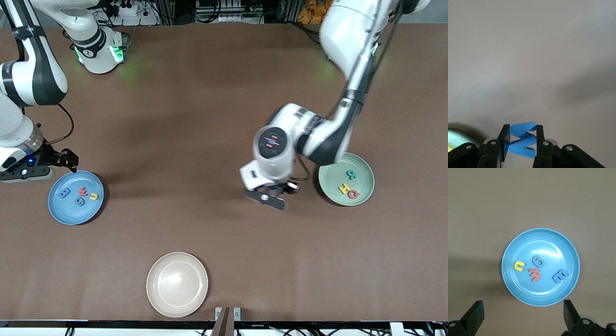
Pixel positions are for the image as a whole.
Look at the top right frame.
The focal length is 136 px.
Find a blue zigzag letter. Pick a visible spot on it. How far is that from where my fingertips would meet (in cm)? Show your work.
Where the fingertips would meet: at (522, 136), depth ≈ 16.4 cm
Blue zigzag letter: at (522, 139), depth ≈ 14.5 cm
Forward = object depth − fingertip depth = 14.5 − 16.4 = -1.9 cm
Right of the fingertips ≈ 0.1 cm
Down from the fingertips ≈ -0.4 cm
Straight-line distance = √(forward² + right² + down²) = √((-1.9)² + 0.1² + (-0.4)²) = 1.9 cm
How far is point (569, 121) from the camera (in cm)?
25.3
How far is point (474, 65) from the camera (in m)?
0.259
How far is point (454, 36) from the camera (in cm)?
25.2
